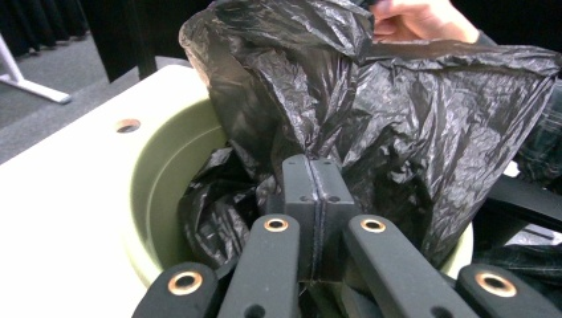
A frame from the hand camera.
Based on this photo, what's the distance between the bin @ 153,184 and the spot at 52,41?
Options: 262.8 cm | 129.5 cm
262.8 cm
Under 30 cm from the camera, the bag @ 411,119?
Options: No | Yes
Yes
Could you check which is nearer to the camera, the bin @ 153,184 or the spot at 529,264?
Options: the spot at 529,264 | the bin @ 153,184
the bin @ 153,184
What's the camera depth reading for the spot at 354,154?
Options: 16.7 cm | 69.8 cm | 34.2 cm
16.7 cm
What's the distance from my viewpoint to the spot at 529,101?
Options: 9.5 cm | 16.7 cm
16.7 cm
Depth check: which is nearer the camera, the spot at 150,21 or the spot at 52,41?
Options: the spot at 150,21 | the spot at 52,41
the spot at 150,21
